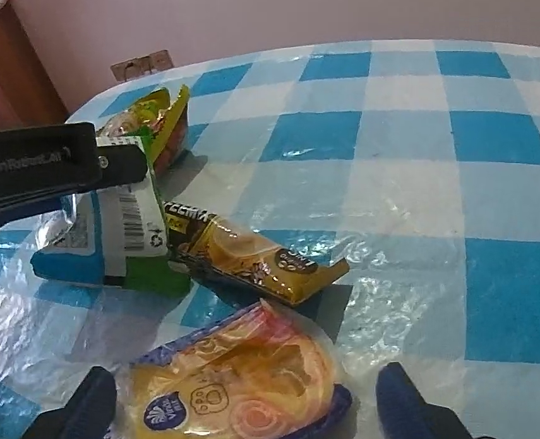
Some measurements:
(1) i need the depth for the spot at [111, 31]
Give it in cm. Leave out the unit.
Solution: 150.8
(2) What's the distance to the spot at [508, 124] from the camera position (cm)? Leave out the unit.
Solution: 20.0
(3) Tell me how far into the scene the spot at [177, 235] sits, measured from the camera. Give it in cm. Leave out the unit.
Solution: 18.6
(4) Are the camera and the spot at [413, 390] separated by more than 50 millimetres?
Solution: yep
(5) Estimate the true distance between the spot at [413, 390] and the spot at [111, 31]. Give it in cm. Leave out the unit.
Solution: 183.8
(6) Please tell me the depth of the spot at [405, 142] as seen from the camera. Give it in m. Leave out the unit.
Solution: 0.209
